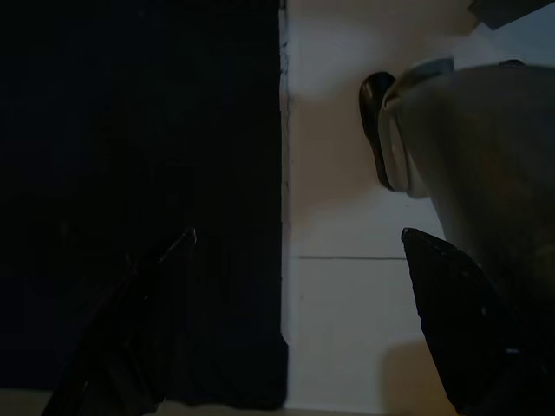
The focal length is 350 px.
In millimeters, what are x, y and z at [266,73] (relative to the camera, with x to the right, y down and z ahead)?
(-24, -209, 557)

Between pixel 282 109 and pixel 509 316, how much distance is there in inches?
20.90

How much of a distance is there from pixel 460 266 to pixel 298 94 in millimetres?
521

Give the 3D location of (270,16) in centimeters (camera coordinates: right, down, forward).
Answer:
(-1.7, -29.5, 54.7)

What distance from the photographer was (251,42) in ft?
1.812

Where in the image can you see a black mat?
(131,173)

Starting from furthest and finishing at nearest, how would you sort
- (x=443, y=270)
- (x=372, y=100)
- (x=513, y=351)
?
(x=372, y=100)
(x=443, y=270)
(x=513, y=351)

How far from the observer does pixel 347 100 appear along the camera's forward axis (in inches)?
22.24

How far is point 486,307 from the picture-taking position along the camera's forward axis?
0.239 feet

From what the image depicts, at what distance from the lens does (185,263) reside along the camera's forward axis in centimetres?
10.1

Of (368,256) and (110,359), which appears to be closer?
(110,359)

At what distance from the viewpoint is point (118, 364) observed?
68 millimetres

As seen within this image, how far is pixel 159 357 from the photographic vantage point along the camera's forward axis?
0.261 feet

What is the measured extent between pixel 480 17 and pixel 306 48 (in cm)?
25.0

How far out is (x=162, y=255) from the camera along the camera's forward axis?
90 mm

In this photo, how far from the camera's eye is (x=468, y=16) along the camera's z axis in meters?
0.526

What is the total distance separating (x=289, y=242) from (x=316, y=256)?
0.054 m

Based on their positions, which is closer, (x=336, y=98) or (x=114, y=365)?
(x=114, y=365)
